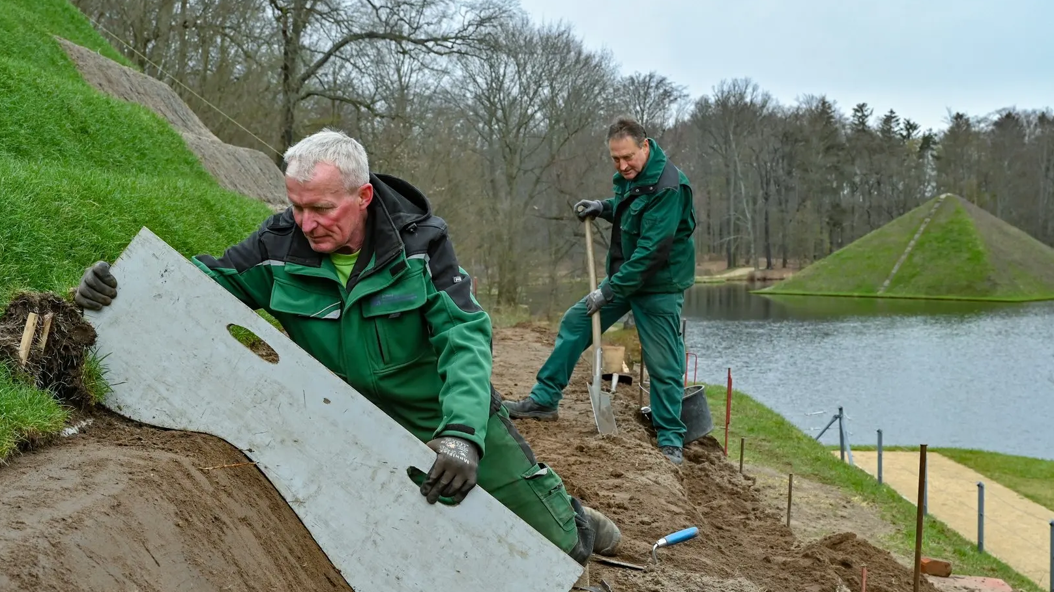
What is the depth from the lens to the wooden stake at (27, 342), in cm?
360.7
